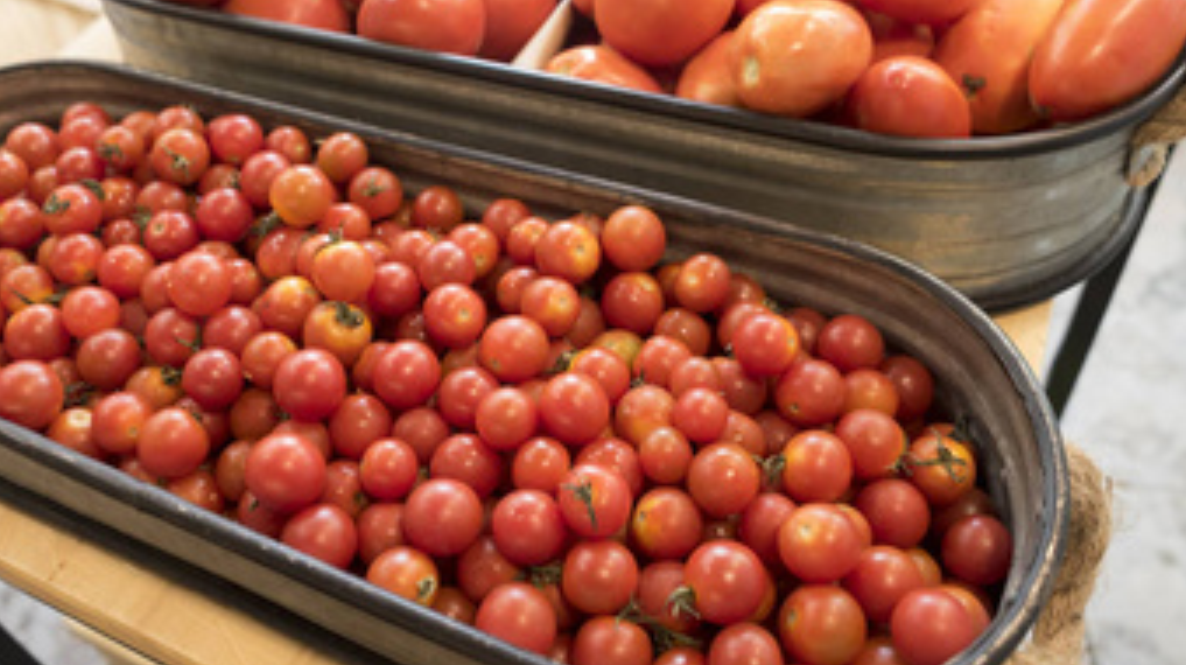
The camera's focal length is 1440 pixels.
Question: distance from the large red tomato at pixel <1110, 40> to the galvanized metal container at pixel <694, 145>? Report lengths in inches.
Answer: About 6.8 inches.

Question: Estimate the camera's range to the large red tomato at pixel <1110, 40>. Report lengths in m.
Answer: About 0.582 meters.

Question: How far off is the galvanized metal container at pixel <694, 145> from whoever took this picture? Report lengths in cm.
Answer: About 62.5 centimeters.

